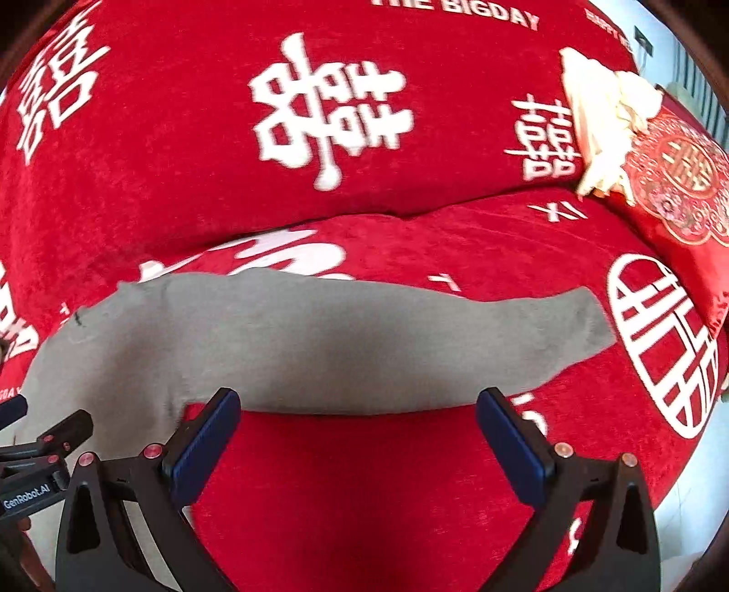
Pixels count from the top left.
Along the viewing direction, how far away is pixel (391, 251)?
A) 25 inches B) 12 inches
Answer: B
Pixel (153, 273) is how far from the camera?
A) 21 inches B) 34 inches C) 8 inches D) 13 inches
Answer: D
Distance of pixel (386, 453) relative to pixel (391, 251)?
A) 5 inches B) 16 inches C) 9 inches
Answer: C
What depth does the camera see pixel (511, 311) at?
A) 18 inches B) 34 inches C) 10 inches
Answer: C
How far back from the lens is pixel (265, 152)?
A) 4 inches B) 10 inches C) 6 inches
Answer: B
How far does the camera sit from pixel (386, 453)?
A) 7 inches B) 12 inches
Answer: A
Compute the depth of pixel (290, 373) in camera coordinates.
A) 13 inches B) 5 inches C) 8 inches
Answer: C
